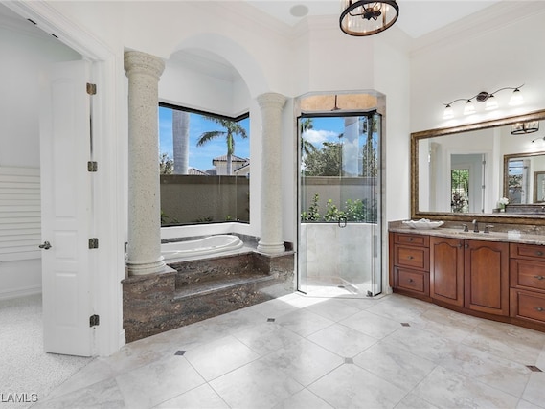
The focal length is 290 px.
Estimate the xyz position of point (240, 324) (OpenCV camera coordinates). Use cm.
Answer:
(-32, 123, 295)

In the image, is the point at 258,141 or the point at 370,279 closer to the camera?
the point at 370,279

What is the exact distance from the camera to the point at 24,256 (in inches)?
149

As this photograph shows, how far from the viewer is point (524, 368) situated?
2.14 meters

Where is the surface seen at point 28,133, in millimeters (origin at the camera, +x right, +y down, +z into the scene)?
(-3210, -932, 3826)

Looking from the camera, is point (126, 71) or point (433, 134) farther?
point (433, 134)

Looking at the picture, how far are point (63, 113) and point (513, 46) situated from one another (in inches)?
183

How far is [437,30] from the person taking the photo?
3669 millimetres

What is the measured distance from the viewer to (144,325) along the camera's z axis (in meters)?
2.66

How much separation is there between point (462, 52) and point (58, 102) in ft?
14.7

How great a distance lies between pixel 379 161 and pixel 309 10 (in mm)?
2053

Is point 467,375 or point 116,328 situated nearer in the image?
point 467,375

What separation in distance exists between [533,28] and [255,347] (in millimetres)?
4384

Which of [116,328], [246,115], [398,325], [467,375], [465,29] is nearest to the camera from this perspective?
[467,375]

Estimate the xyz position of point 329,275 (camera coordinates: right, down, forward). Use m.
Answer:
(0.88, 1.09, 4.36)

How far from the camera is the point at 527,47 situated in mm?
3105

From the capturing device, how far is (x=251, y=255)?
3.99m

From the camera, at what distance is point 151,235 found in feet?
9.26

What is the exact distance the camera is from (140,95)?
2744 mm

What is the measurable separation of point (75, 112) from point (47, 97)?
0.31 metres

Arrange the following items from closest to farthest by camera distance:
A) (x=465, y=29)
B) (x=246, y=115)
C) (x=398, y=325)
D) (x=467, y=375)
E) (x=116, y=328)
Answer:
(x=467, y=375)
(x=116, y=328)
(x=398, y=325)
(x=465, y=29)
(x=246, y=115)

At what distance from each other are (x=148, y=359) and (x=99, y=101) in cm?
214

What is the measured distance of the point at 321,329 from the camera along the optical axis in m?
2.81
